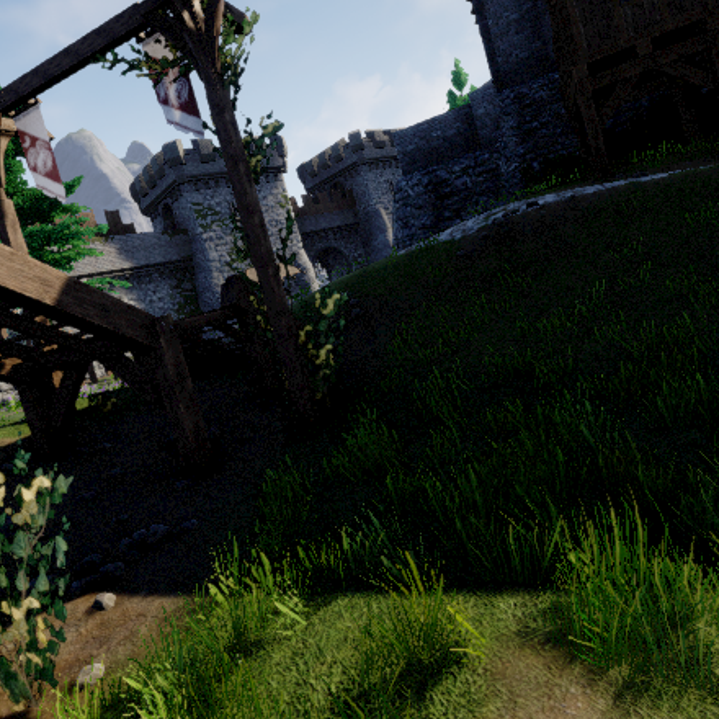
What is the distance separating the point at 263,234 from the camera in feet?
28.2

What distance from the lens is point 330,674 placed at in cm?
347

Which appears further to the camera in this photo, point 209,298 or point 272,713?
point 209,298

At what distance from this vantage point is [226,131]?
323 inches

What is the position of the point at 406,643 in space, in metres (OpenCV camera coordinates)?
(0.27, 1.74, 3.42)

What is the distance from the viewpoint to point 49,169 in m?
10.4

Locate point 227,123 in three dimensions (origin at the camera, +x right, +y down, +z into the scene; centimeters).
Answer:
(-217, -391, 818)

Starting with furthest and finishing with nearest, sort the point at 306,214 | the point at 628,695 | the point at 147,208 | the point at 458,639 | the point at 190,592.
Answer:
the point at 306,214
the point at 147,208
the point at 190,592
the point at 458,639
the point at 628,695

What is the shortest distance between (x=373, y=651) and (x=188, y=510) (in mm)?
4250

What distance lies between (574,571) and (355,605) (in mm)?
1598

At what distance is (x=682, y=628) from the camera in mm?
3139

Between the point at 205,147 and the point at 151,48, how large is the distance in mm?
35751

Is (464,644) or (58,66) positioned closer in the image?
(464,644)

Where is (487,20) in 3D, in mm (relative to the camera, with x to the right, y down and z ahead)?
(5033, -13507, 19976)

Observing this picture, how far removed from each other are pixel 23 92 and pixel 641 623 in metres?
12.2

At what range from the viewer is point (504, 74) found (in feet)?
66.5

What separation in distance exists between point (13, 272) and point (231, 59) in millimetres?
5069

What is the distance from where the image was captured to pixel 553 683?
299 cm

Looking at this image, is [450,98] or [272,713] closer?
[272,713]

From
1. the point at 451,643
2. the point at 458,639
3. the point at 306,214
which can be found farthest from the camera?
the point at 306,214

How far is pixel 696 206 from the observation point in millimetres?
10032

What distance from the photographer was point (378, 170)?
179ft

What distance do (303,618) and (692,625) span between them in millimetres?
2516
